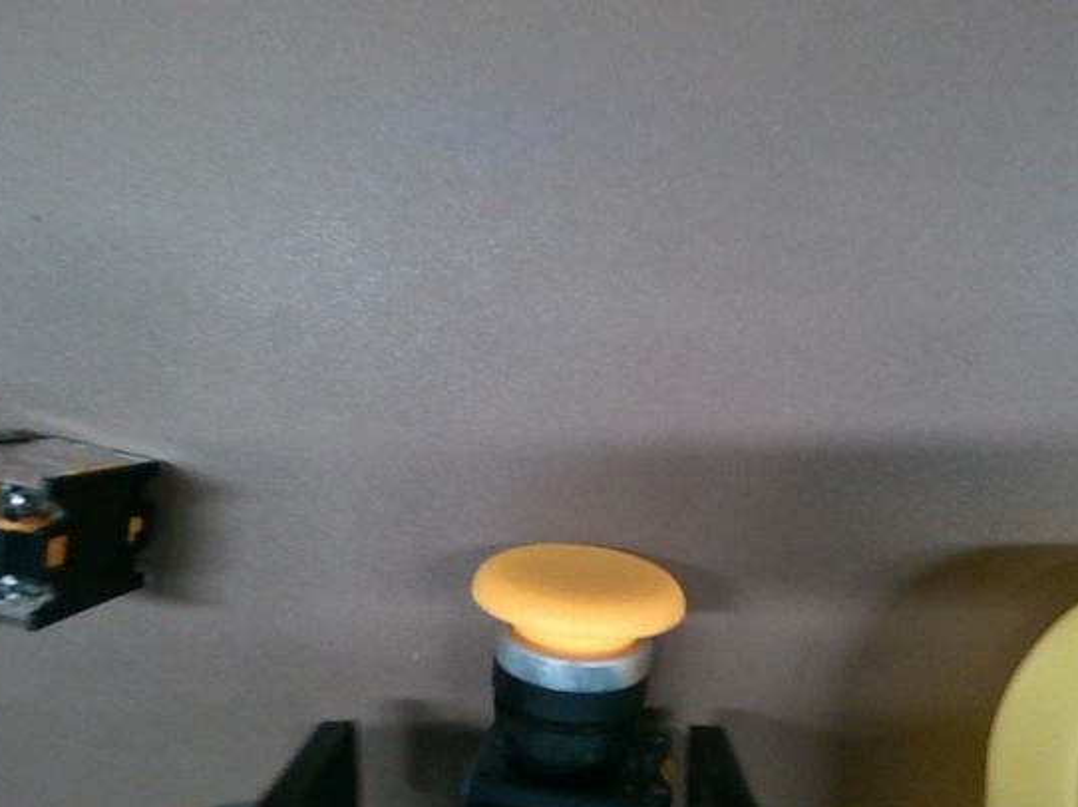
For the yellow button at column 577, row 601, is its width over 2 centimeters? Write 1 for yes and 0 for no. 1
